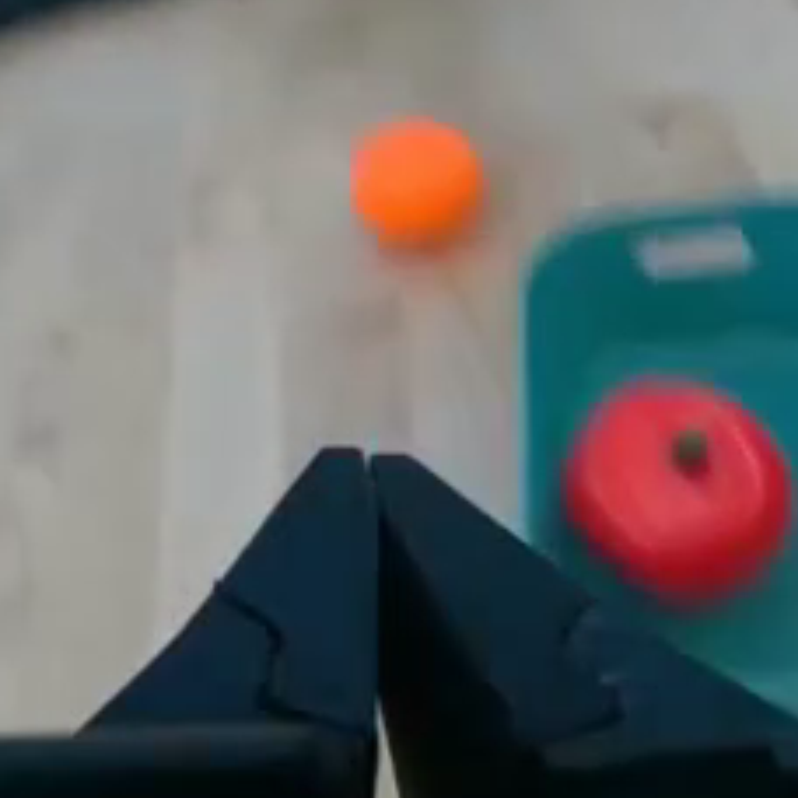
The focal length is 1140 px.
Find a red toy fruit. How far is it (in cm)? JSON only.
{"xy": [673, 481], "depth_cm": 28.8}
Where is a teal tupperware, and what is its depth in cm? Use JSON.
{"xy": [729, 292], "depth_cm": 35.7}
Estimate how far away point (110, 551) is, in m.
0.395
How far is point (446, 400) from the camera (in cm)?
39.4
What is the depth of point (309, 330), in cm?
43.4
